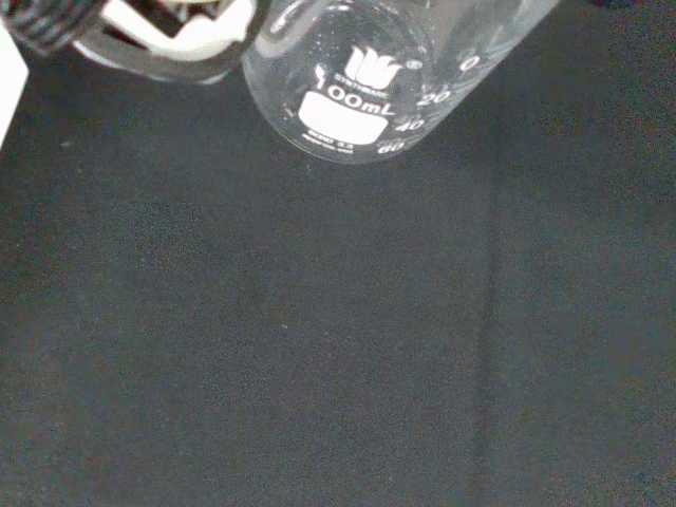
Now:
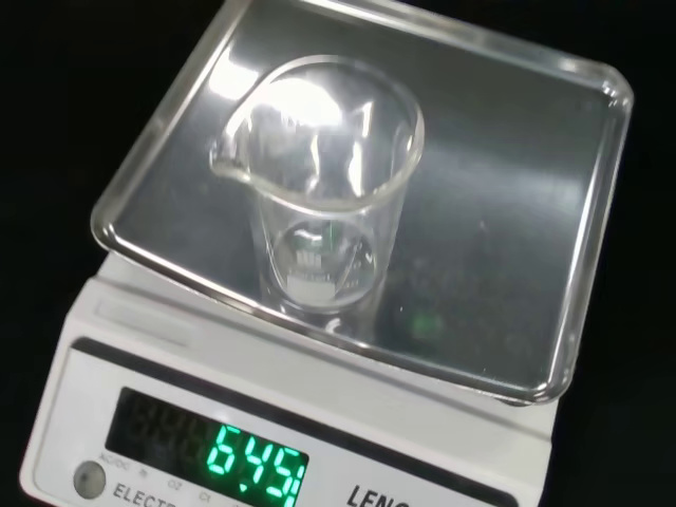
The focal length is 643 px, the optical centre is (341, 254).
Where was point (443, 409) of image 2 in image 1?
out of view
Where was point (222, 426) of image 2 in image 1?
out of view
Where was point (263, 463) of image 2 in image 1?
out of view
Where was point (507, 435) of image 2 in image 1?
out of view
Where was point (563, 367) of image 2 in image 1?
out of view
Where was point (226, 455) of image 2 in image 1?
out of view
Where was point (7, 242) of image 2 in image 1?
out of view
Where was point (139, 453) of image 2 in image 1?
out of view
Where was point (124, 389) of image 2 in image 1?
out of view
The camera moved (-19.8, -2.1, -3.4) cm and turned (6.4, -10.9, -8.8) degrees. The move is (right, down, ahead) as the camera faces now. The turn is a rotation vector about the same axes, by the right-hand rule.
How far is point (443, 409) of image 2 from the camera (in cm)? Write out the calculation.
Same point in image 1: out of view, so can't triangulate
Depth by eye: about 24.7 cm
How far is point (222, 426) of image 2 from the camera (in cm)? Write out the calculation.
Same point in image 1: out of view, so can't triangulate
Depth by eye: about 24.7 cm
